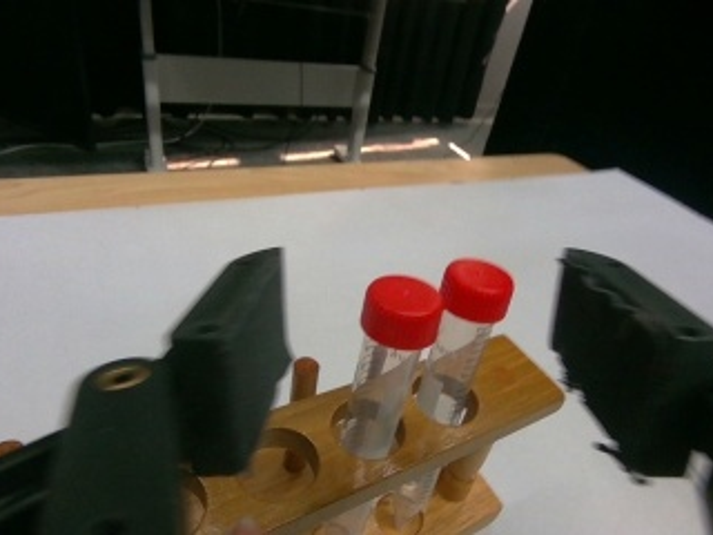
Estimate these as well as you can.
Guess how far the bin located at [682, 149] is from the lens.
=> bin not visible
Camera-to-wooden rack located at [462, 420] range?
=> 0.5 ft
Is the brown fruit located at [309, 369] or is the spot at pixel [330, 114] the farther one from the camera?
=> not in view
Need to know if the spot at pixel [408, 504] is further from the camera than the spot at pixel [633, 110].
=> nope
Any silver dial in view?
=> nope
